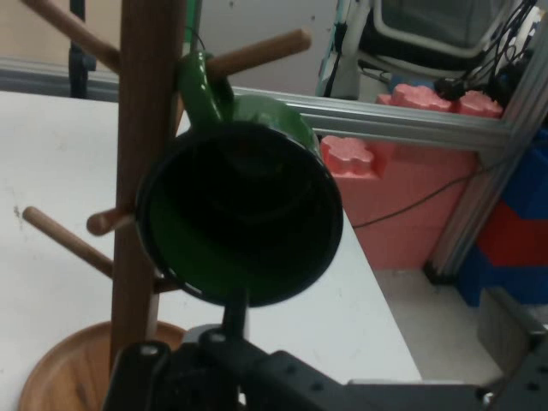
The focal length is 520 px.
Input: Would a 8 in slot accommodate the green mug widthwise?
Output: yes
